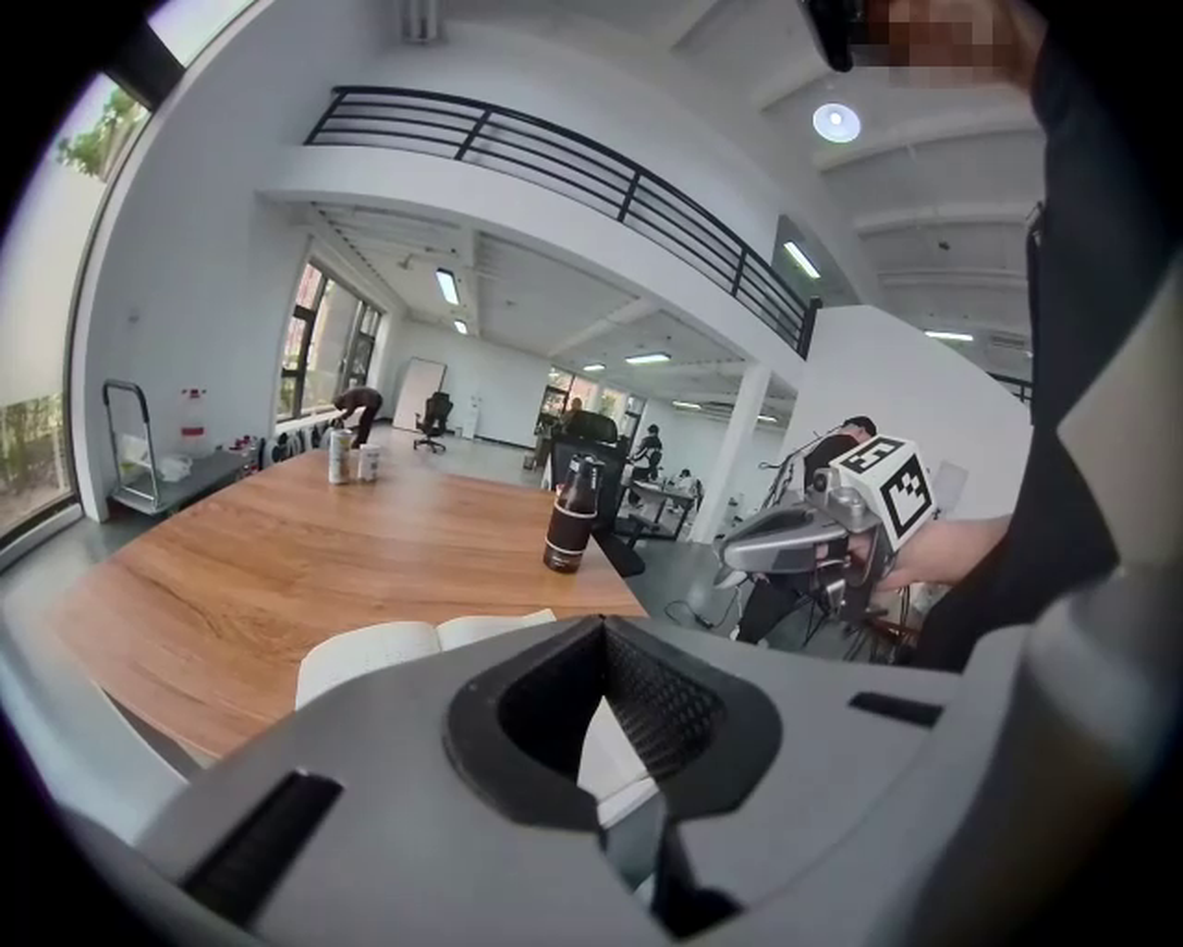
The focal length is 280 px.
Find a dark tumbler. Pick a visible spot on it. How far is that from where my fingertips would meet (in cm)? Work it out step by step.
Where the fingertips would meet: pixel (615, 605), depth: about 11.0 cm
Dark tumbler: pixel (573, 518), depth: about 55.1 cm
Forward = object depth - fingertip depth = 55.1 - 11.0 = 44.1 cm
Right of the fingertips: about -5.4 cm
Down from the fingertips: about 3.0 cm
Straight-line distance = sqrt(forward^2 + right^2 + down^2) = sqrt(44.1^2 + (-5.4)^2 + 3.0^2) = 44.5 cm
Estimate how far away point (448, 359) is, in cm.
517.7
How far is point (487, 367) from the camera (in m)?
5.26
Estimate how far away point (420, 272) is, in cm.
321.7
